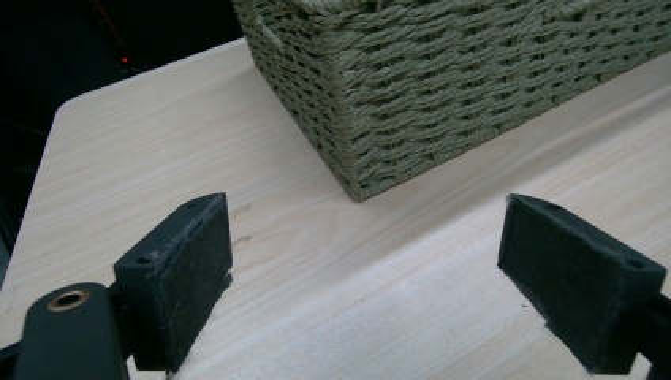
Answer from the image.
Q: what depth is the basket at column 443, row 72 at
Report lengths in cm. Roughly is fine.
A: Approximately 19 cm.
Q: how about the spot at pixel column 619, row 197, is it farther than 40 cm from the camera
True or false?
A: False.
Q: How far away from the viewer does the spot at pixel column 144, row 54 sit in cm? Roughly is fine.
A: Approximately 115 cm.
Q: Figure out whether the spot at pixel column 617, row 315 or the spot at pixel column 399, row 197 is nearer the camera.
A: The spot at pixel column 617, row 315.
Q: So how far away from us is the spot at pixel column 246, row 64 in this picture in cm? Roughly is fine.
A: Approximately 40 cm.
Q: Which is at less depth: the spot at pixel column 51, row 288 or the spot at pixel column 7, row 208?
A: The spot at pixel column 51, row 288.
